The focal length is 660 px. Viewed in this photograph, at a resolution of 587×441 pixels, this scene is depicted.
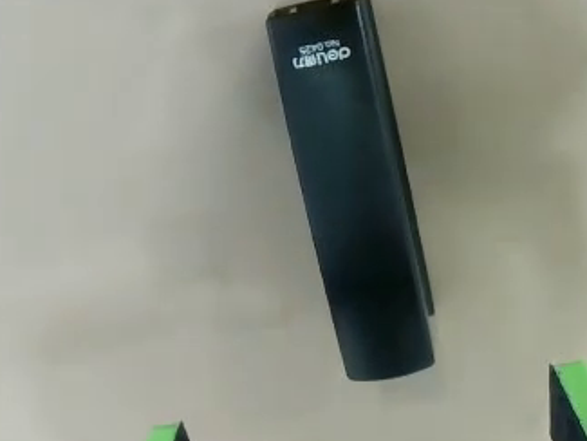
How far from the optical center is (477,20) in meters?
0.205

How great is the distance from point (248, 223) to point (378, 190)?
0.070 metres

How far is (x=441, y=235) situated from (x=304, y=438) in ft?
0.354

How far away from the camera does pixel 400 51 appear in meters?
0.211

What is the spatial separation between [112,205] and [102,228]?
0.011 m

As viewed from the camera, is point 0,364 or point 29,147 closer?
point 29,147

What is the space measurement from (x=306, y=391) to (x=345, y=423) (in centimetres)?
2.3

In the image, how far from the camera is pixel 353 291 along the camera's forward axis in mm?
188

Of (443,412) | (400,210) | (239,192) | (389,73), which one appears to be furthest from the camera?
(443,412)

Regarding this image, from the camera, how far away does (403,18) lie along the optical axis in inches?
8.16

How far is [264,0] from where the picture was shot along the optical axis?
0.210 m

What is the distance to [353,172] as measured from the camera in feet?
0.595

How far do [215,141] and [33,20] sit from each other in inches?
3.23

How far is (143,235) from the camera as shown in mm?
245

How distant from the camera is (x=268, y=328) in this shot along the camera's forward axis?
0.253 m

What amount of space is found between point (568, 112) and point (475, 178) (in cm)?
4.0

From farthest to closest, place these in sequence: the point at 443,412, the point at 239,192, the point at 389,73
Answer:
1. the point at 443,412
2. the point at 239,192
3. the point at 389,73

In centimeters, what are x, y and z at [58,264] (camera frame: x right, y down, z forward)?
(-9.5, 1.8, 25.4)

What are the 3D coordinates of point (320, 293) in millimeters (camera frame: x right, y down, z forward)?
(10, 27, 246)

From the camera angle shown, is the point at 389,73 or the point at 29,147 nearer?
the point at 389,73

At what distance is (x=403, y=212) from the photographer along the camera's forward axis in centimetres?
18.3

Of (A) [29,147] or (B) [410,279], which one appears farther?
(A) [29,147]

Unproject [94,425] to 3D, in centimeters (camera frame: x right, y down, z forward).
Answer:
(-9.2, 9.3, 28.3)
